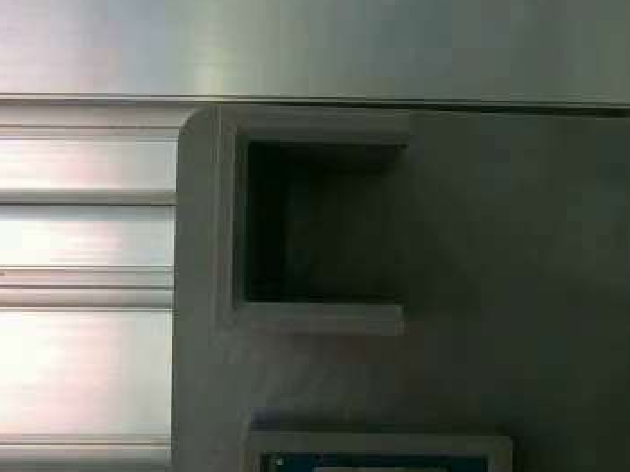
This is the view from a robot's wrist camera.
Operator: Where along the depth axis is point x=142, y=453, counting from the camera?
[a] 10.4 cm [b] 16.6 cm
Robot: b
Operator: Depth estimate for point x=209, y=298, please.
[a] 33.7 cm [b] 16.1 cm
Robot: b
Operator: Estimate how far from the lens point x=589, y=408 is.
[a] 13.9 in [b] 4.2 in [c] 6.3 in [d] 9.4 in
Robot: c
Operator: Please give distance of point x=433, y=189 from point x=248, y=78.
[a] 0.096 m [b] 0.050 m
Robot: b
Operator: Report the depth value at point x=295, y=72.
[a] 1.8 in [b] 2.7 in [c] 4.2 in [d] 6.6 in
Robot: d
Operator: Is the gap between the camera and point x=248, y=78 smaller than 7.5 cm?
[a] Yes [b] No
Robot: b
